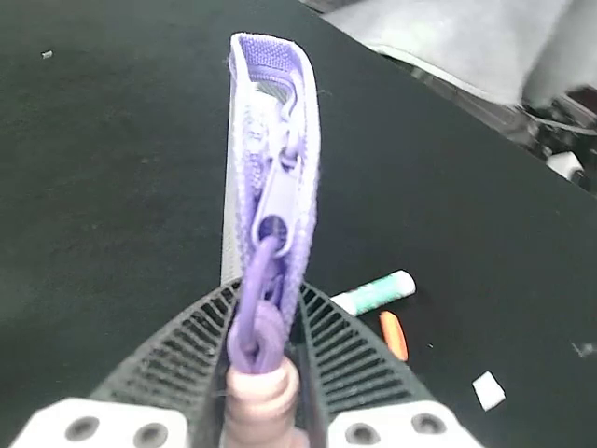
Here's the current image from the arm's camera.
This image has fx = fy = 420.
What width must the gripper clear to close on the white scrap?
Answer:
2.3 cm.
